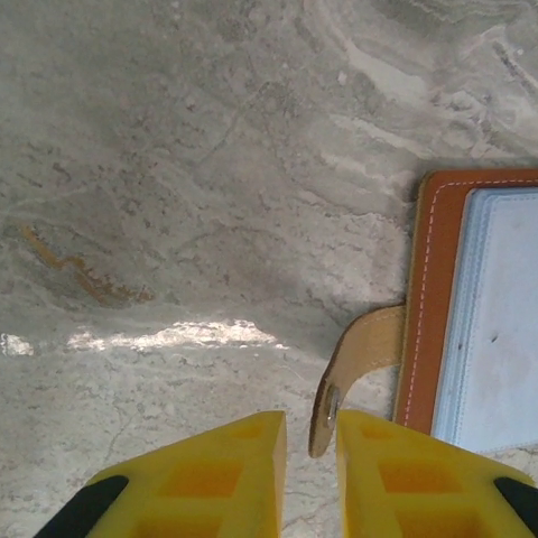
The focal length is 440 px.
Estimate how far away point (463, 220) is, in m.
0.128
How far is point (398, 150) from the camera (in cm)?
12.0
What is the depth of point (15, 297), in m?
0.103
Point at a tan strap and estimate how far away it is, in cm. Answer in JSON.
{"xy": [370, 344], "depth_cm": 13.7}
